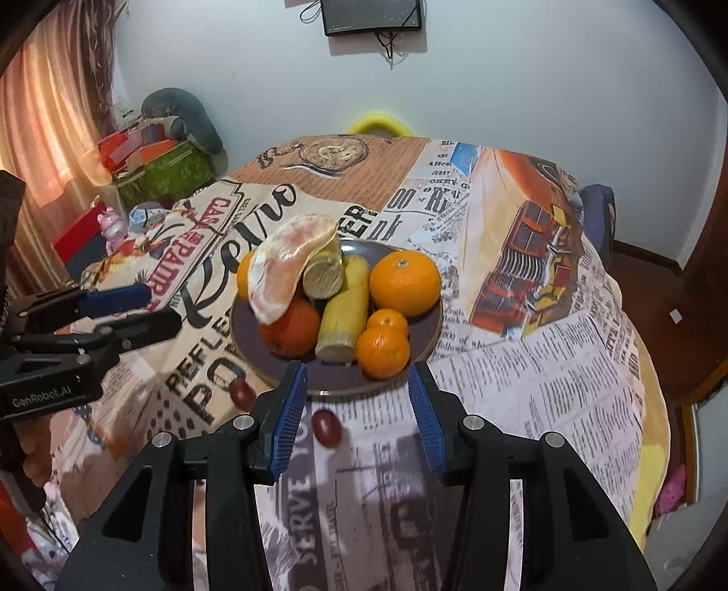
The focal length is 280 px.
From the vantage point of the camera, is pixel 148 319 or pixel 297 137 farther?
pixel 297 137

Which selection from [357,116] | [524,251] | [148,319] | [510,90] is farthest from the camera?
[357,116]

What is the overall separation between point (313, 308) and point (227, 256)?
17.9 centimetres

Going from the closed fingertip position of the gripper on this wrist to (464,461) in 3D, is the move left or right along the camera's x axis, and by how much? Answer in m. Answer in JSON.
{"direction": "right", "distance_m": 0.029}

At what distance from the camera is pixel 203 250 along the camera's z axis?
358 millimetres

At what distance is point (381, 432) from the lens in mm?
184

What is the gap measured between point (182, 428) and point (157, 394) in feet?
0.17

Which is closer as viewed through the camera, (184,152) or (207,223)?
(207,223)

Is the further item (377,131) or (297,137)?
(297,137)

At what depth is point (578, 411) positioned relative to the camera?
0.534ft

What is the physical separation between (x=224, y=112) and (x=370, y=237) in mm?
1414

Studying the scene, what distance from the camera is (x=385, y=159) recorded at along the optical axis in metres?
0.47

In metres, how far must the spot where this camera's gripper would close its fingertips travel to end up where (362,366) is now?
0.06

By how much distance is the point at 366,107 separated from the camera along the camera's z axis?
40.80 inches

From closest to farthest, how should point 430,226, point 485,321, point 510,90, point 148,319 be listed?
1. point 148,319
2. point 485,321
3. point 430,226
4. point 510,90

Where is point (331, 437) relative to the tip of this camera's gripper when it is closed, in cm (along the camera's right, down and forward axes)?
(-1.7, 5.4, 4.3)

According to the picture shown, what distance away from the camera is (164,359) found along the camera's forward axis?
0.23 metres

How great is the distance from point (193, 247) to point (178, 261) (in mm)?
33

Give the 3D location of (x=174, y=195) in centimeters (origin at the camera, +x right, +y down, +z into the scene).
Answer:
(-94.1, -54.9, 116.9)

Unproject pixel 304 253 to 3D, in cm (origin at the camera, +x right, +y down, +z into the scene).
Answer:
(-4.0, -3.7, 21.5)

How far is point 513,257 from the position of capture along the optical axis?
0.29 metres

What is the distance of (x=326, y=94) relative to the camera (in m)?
1.02

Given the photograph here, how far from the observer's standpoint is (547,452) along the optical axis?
5.7 cm

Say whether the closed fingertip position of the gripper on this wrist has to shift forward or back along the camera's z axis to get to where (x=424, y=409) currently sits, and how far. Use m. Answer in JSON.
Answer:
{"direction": "back", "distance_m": 0.038}

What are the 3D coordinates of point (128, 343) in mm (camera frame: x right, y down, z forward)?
(-112, 21, 104)

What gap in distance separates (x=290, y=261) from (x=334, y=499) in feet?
0.57

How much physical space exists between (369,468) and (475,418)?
0.12 metres
